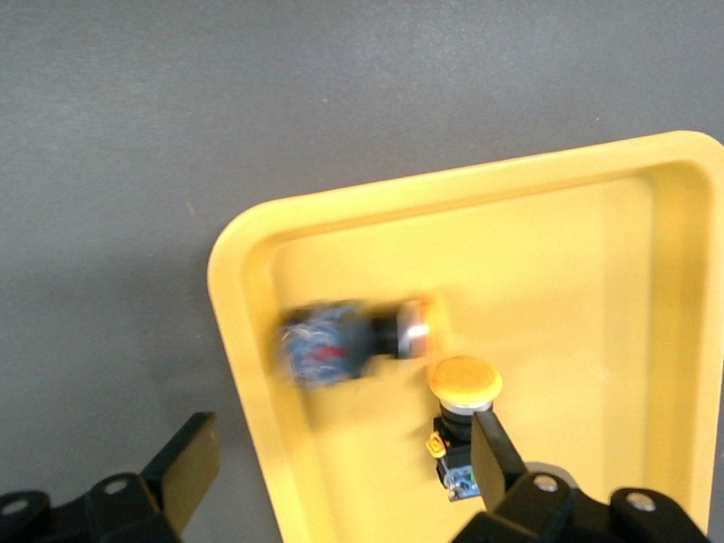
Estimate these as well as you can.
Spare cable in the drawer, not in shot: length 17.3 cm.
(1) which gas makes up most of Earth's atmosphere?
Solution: Nitrogen
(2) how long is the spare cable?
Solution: The spare cable is 17.3 cm long.
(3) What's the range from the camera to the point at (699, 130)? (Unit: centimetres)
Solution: 24.3
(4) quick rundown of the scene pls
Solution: A yellow tray sits on a plain grey surface with two button-like parts in it, one of them blurred. Black gripper fingers come in from the bottom edge, and the right one is next to the sharper part.
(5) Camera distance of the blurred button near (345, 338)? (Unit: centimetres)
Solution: 22.2
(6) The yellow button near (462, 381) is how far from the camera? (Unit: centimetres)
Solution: 23.4
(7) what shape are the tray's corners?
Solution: The tray's visible corners are rounded.
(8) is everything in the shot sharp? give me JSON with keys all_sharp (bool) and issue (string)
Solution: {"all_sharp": false, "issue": "the left-hand object in the tray is blurred"}
